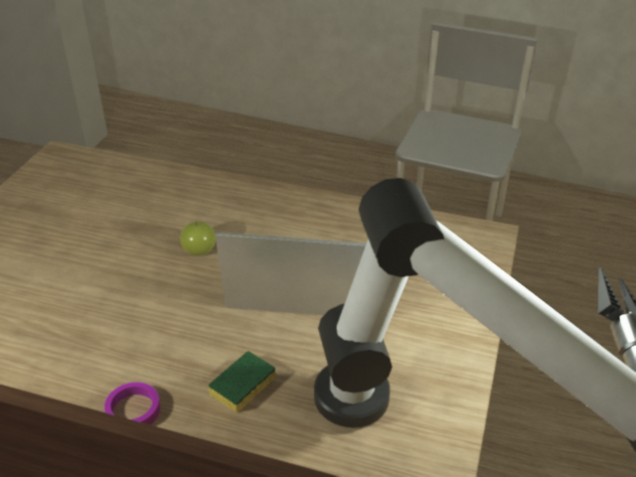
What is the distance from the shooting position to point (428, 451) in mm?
1343

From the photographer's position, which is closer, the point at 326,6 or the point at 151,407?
the point at 151,407

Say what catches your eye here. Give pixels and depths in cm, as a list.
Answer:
- sponge (241,381): 143.0 cm

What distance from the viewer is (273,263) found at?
151.3 centimetres

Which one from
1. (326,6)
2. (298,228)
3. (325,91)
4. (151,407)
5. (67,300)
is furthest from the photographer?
(325,91)

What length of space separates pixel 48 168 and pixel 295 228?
72.1 cm

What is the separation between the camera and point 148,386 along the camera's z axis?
142.5 cm

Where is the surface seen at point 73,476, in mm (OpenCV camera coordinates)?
(-273, 265, 845)

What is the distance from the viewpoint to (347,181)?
144.41 inches

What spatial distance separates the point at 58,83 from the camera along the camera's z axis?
362.4cm

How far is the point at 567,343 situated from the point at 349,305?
35.5 centimetres

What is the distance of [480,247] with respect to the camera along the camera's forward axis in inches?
70.42

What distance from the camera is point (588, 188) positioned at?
363.2 centimetres

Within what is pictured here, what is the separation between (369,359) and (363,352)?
2.2cm

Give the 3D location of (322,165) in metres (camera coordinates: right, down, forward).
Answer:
(0.022, -0.364, 3.776)

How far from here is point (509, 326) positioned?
3.690 feet

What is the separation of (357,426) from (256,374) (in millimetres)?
216

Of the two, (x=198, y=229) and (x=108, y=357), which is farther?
(x=198, y=229)
